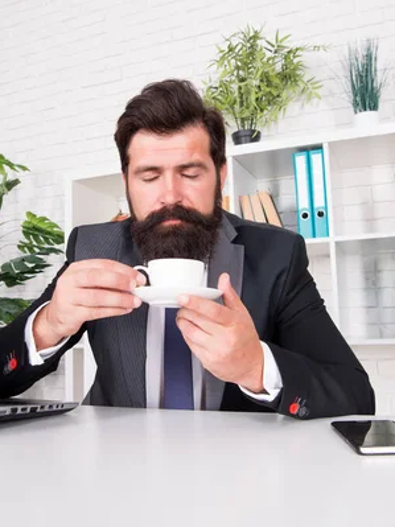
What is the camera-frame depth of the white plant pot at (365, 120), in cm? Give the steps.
Edges: (353, 120), (379, 118)
Actual span parallel to the image plane ≈ 11.0 cm
Span in the image = sqrt((379 - 353)^2 + (120 - 118)^2) = 26 px
Focal length ≈ 520 px
Distance = focal length * actual span / span in the image = 520 * 11.0 / 26 = 220.0 cm
